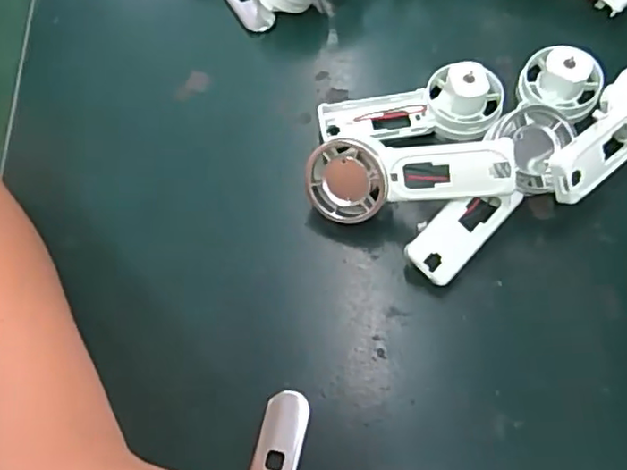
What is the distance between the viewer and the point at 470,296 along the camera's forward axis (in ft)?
0.927

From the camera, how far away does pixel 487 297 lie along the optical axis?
0.282 metres

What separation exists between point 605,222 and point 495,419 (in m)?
0.113

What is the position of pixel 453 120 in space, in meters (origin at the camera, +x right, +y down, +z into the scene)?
(0.072, -0.059, 0.312)

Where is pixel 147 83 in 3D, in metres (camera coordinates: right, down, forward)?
(-0.097, -0.089, 0.355)

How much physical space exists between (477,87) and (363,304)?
0.120m

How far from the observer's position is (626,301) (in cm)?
27.7

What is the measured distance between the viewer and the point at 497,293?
0.283 meters

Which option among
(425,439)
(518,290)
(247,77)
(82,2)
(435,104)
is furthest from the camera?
(82,2)

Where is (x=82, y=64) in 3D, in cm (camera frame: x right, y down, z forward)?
(-13.8, -10.2, 36.4)

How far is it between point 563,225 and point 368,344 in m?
0.113

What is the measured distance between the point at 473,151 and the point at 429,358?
0.094 metres

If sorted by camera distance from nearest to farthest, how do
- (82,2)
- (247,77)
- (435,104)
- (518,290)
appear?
(518,290) → (435,104) → (247,77) → (82,2)

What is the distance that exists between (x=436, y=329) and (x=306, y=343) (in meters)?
0.060

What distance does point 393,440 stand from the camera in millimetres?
257

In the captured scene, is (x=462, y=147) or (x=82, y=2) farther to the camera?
(x=82, y=2)

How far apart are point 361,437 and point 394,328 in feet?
0.167

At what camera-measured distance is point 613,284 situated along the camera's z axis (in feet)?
0.921

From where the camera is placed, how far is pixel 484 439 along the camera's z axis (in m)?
0.254

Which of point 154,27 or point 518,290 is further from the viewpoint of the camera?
point 154,27

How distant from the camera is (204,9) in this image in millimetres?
370

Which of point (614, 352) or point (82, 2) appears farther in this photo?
point (82, 2)

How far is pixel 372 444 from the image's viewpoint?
0.256m
